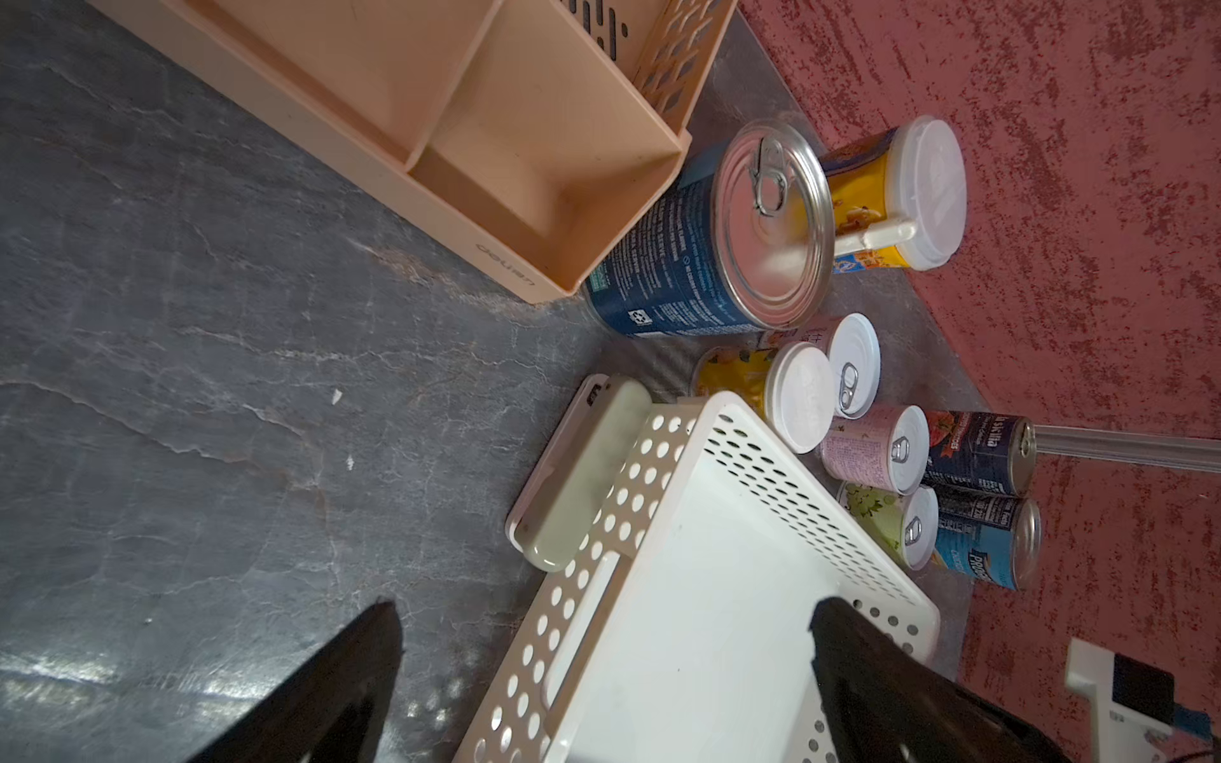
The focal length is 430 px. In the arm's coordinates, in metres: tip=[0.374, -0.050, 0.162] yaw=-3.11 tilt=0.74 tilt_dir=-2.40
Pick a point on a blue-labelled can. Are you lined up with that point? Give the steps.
Blue-labelled can: pixel (722, 263)
Going straight down, the gripper lands at: (439, 480)
Offset right in the picture ~ 0.082 m
Offset up in the picture ~ 0.091 m
Picture right, in the arm's axes = (cos(yaw), sin(yaw)) = (cos(-3.11), sin(-3.11)) = (-1.000, -0.032)
Picture up, in the arm's axes = (-sin(yaw), cos(yaw)) = (0.032, -1.000)
Move = offset right * picture right + offset up * picture up = 0.082 * (-1.000, -0.032) + 0.091 * (0.032, -1.000) = (-0.079, -0.094) m
New position = tip + move = (0.374, -0.050) + (-0.079, -0.094) = (0.295, -0.144) m
Length of the move = sqrt((-0.079)**2 + (-0.094)**2) = 0.123 m
Lined up (within 0.02 m)? 0.123 >= 0.02, so no
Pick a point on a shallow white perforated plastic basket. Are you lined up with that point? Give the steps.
Shallow white perforated plastic basket: pixel (659, 658)
Going straight down, the gripper lands at: (439, 480)
Offset right in the picture ~ 0.145 m
Offset up in the picture ~ -0.138 m
Picture right, in the arm's axes = (cos(yaw), sin(yaw)) = (cos(-3.11), sin(-3.11)) = (-1.000, -0.032)
Picture up, in the arm's axes = (-sin(yaw), cos(yaw)) = (0.032, -1.000)
Move = offset right * picture right + offset up * picture up = 0.145 * (-1.000, -0.032) + (-0.138) * (0.032, -1.000) = (-0.149, 0.133) m
New position = tip + move = (0.374, -0.050) + (-0.149, 0.133) = (0.225, 0.083) m
Length of the move = sqrt((-0.149)**2 + 0.133**2) = 0.200 m
Lined up (within 0.02 m)? 0.200 >= 0.02, so no
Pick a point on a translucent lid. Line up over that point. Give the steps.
Translucent lid: pixel (926, 173)
Going straight down, the gripper lands at: (439, 480)
Offset right in the picture ~ 0.180 m
Offset up in the picture ~ 0.136 m
Picture right, in the arm's axes = (cos(yaw), sin(yaw)) = (cos(-3.11), sin(-3.11)) = (-1.000, -0.032)
Picture up, in the arm's axes = (-sin(yaw), cos(yaw)) = (0.032, -1.000)
Move = offset right * picture right + offset up * picture up = 0.180 * (-1.000, -0.032) + 0.136 * (0.032, -1.000) = (-0.176, -0.142) m
New position = tip + move = (0.374, -0.050) + (-0.176, -0.142) = (0.198, -0.192) m
Length of the move = sqrt((-0.176)**2 + (-0.142)**2) = 0.226 m
Lined up to begin with (within 0.02 m)? 0.226 >= 0.02, so no
